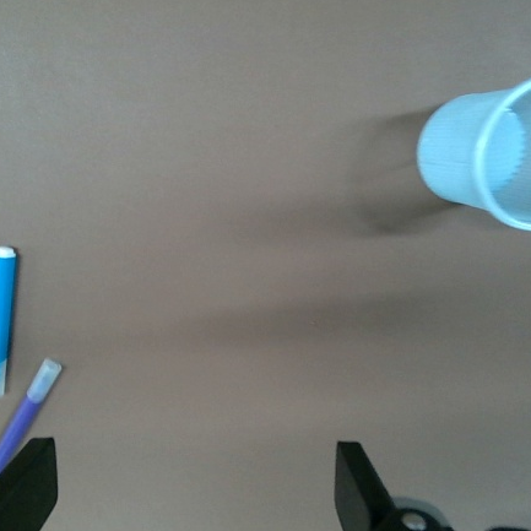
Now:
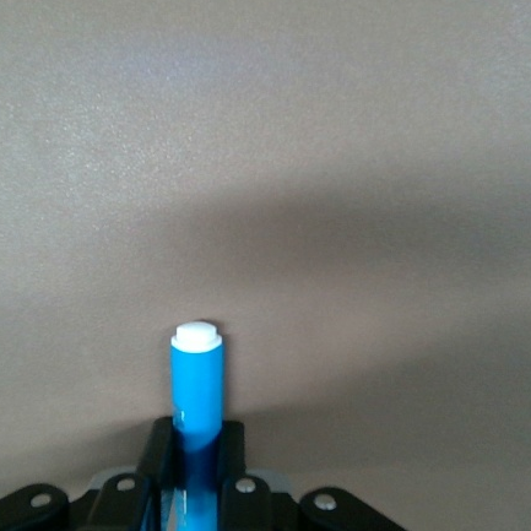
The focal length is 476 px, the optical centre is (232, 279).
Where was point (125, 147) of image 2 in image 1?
out of view
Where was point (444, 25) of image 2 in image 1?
[104, 148]
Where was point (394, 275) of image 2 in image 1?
[84, 238]
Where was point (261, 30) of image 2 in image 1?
[36, 139]
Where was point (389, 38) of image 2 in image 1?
[84, 150]
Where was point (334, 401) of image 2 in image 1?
[61, 285]
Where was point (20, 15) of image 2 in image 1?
out of view
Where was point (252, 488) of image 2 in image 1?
on the gripper
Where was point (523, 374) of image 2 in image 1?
[134, 283]
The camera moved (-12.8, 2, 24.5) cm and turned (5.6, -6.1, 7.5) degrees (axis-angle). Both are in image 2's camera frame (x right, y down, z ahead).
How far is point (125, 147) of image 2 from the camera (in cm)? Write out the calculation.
Match in image 1: out of view, so can't triangulate
Depth by eye ≈ 14.4 cm
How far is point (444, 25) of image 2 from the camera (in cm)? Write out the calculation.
Match in image 1: (104, 148)
Lens distortion: small
Without the rotation = (104, 148) rotated by (-5.6, 6.1, -7.5) degrees = (147, 213)
Disparity in x = 147 - 444 = -297 px
Pixels from centre = 147 - 232 = -85 px
Depth = (focal length * move right - pixels from centre * move ahead) / disparity = (476 * (-12.8) - (-85) * 24.5) / (-297) = (-6092.8 - (-2082.5)) / (-297) = -4010.3 / (-297) = 13.5 cm
